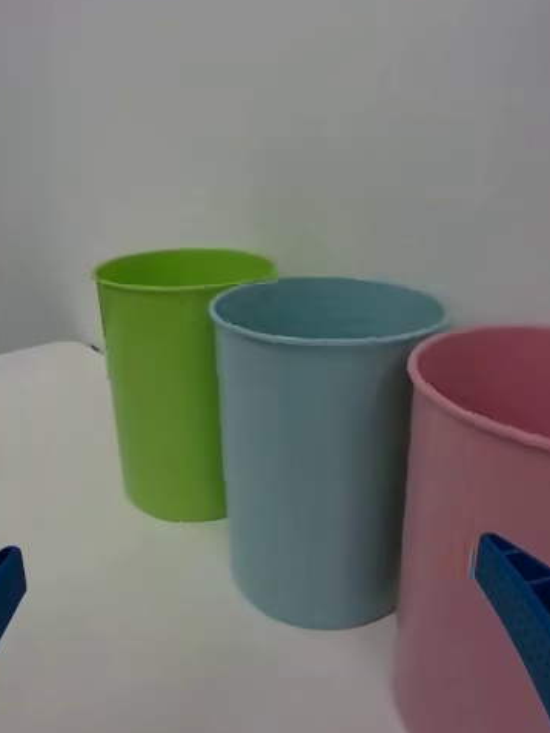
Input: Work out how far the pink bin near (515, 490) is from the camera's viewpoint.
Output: 25.2 centimeters
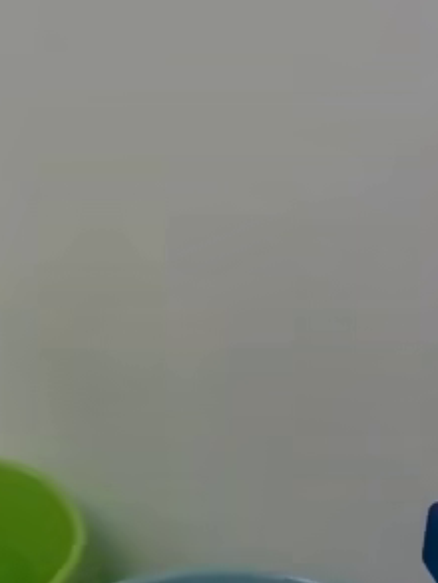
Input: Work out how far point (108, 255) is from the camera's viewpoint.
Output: 34.1 centimeters
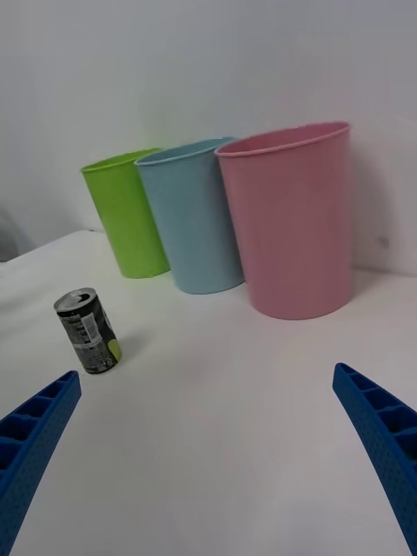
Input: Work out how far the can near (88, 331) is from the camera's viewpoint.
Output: 41.2 centimeters
